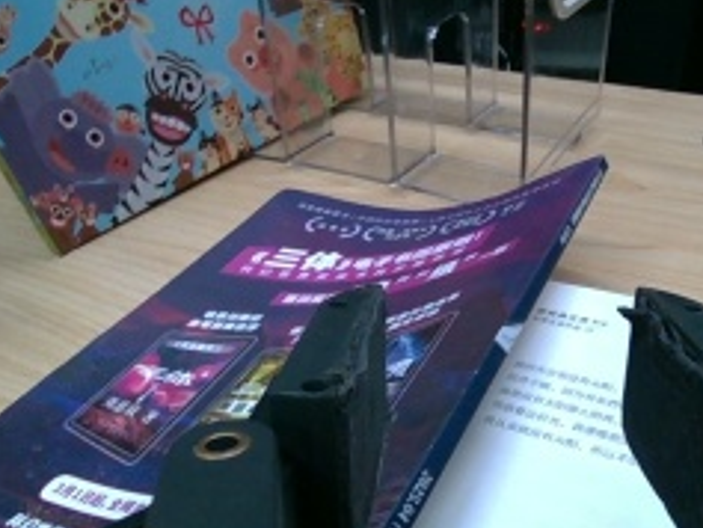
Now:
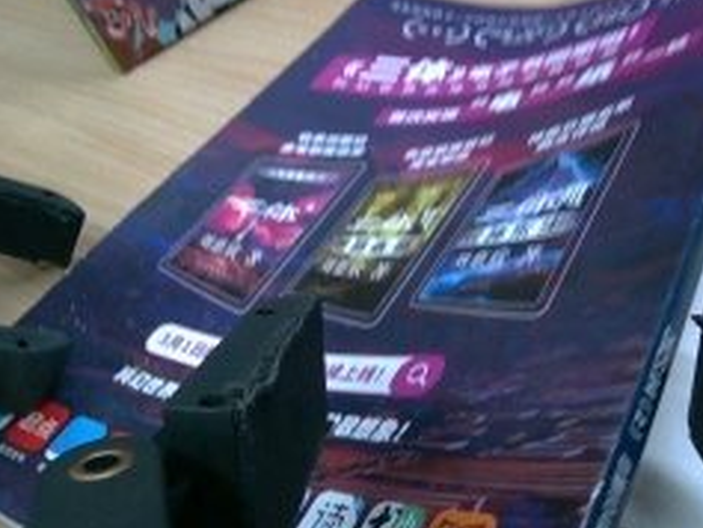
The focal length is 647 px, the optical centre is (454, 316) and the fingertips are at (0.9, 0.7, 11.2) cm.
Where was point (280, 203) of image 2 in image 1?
[180, 370]
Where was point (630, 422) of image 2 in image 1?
out of view
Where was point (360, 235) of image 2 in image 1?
[241, 399]
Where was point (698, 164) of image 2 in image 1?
[480, 347]
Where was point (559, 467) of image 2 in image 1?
out of view
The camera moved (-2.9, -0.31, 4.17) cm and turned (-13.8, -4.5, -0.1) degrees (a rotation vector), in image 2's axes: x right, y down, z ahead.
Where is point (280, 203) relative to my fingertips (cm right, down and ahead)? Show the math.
In image 1: (180, 370)
Lens distortion: small
Without the rotation = (180, 370) rotated by (13.8, 4.5, 0.1) degrees = (236, 213)
Parallax in x = 236 - 280 = -44 px
Pixels from centre = 236 - 454 = -218 px
Depth = (focal length * move right - pixels from centre * move ahead) / parallax = (647 * (-2.9) - (-218) * 4.17) / (-44) = (-1876.3 - (-909.06)) / (-44) = -967.24 / (-44) = 22.0 cm
Right of the camera = (x - centre x) * depth / focal length = (280 - 454) * 22.0 / 647 = -5.9 cm
Down from the camera = (y - centre y) * depth / focal length = (203 - 316) * 22.0 / 647 = -3.8 cm
Offset = (right, down, depth) - fingertips = (-5.9, -3.8, 22.0) - (0.9, 0.7, 11.2) = (-6.8, -4.5, 10.8) cm
If I closed now, would that point be between the fingertips? no
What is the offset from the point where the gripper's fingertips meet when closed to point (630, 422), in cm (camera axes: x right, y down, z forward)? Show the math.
In image 1: out of view, so can't triangulate
Depth ≈ 9.4 cm
Right of the camera = (x - centre x) * depth / focal length = (630 - 454) * 9.4 / 647 = 2.6 cm
Down from the camera = (y - centre y) * depth / focal length = (422 - 316) * 9.4 / 647 = 1.5 cm
Offset = (right, down, depth) - fingertips = (2.6, 1.5, 9.4) - (0.9, 0.7, 11.2) = (1.7, 0.8, -1.8) cm
If I closed now, would that point be between the fingertips? yes
